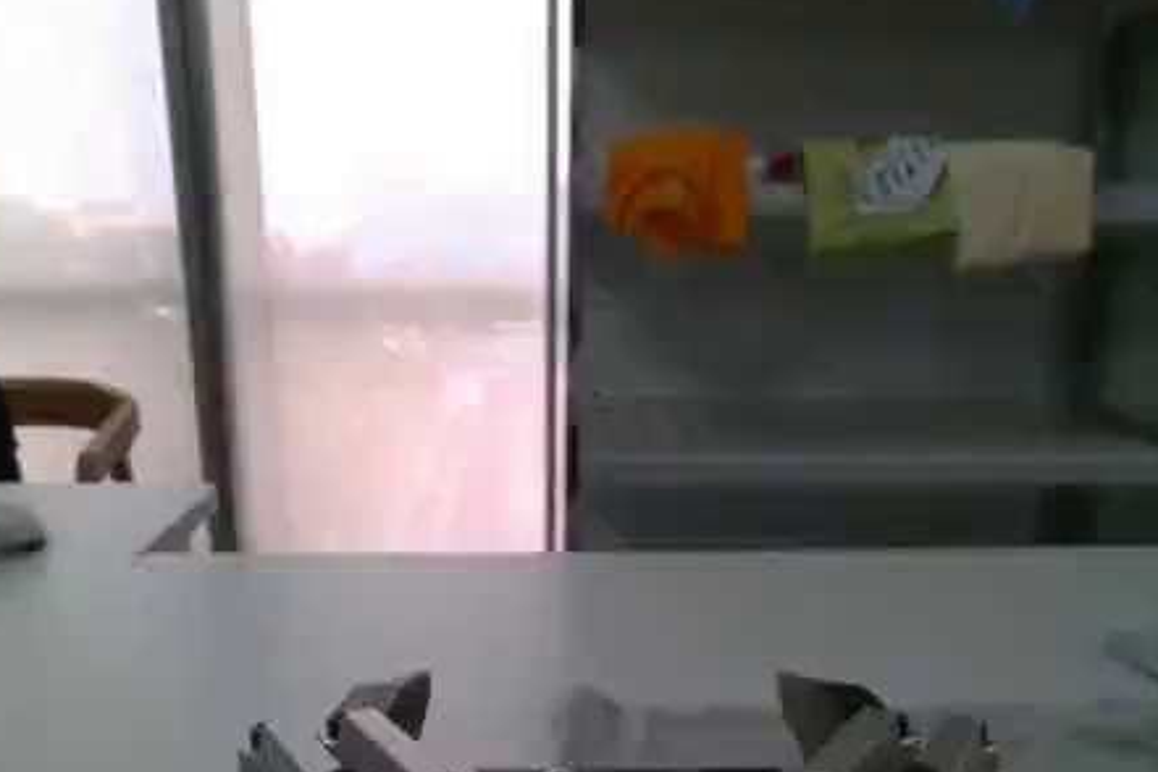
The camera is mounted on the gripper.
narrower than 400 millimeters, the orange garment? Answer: Yes.
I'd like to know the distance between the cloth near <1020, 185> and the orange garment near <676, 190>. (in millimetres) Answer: 452
